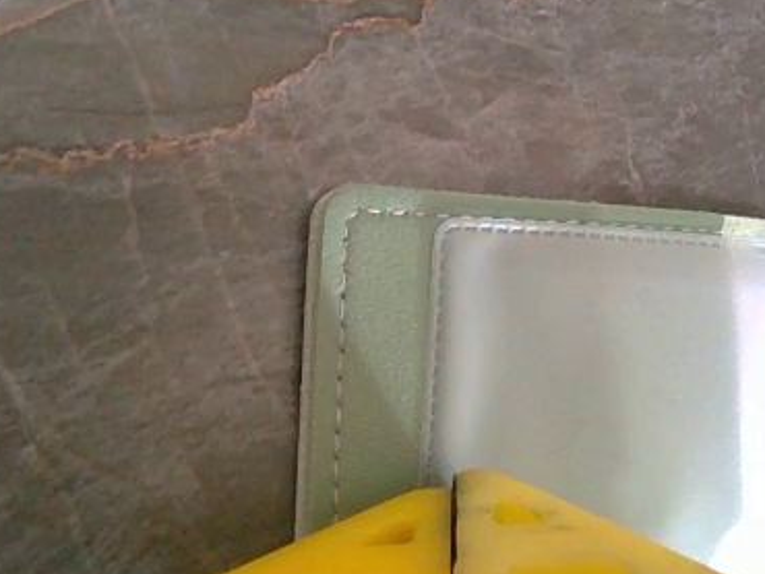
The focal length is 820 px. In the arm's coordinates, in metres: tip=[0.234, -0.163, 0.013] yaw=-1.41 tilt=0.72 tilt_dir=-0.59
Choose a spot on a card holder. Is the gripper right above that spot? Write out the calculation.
Card holder: pixel (335, 341)
Going straight down, the gripper lands at: (450, 510)
Gap right in the image ≈ -0.014 m
Gap up in the image ≈ 0.020 m
Image right, in the arm's axes = (cos(yaw), sin(yaw)) = (cos(-1.41), sin(-1.41)) = (0.160, -0.987)
Image up, in the arm's axes = (-sin(yaw), cos(yaw)) = (0.987, 0.160)
Move = gap right * image right + gap up * image up = -0.014 * (0.160, -0.987) + 0.020 * (0.987, 0.160) = (0.018, 0.017) m
Target = tip + move = (0.234, -0.163) + (0.018, 0.017) = (0.252, -0.146) m
Length of the move = sqrt(0.018^2 + 0.017^2) = 0.025 m
Lined up (within 0.02 m)? 0.025 >= 0.02, so no
